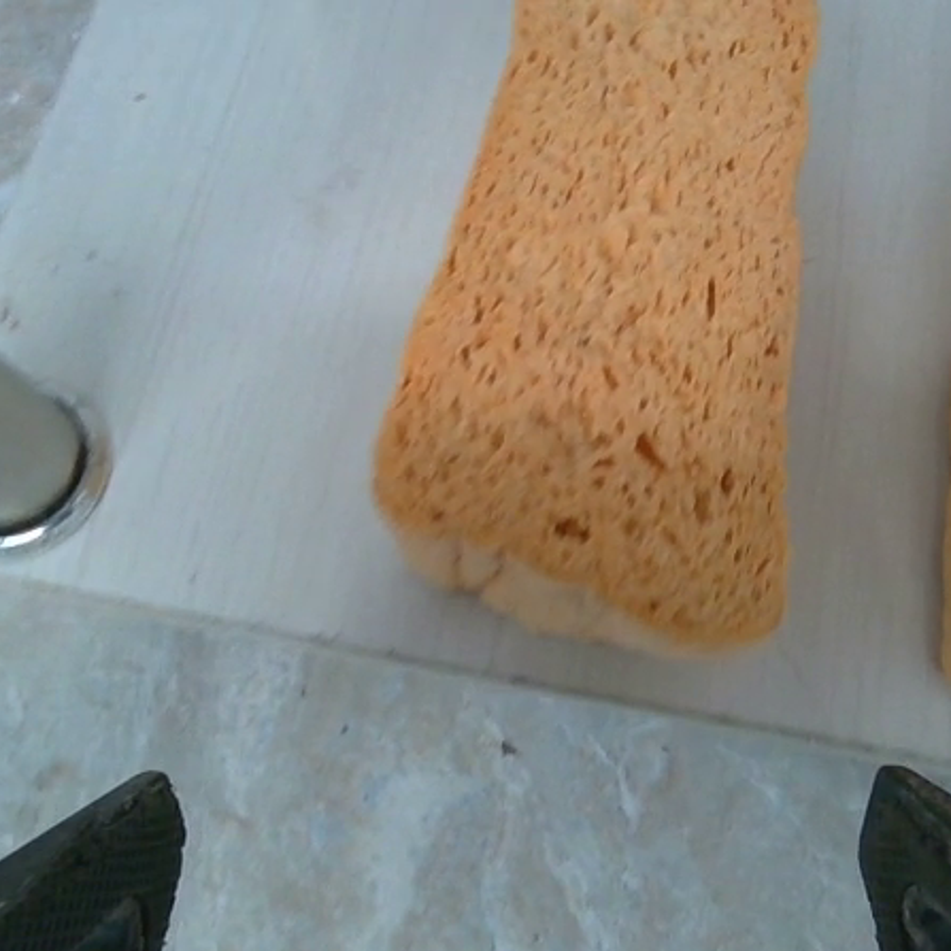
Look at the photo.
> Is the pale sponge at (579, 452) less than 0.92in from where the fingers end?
Nope
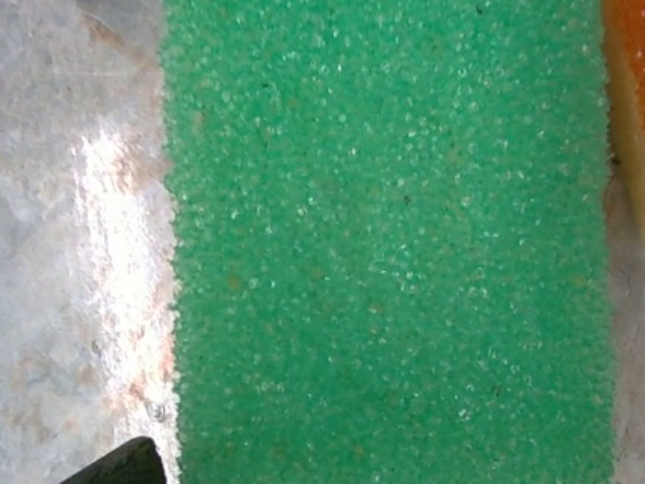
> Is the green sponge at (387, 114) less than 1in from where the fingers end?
Nope
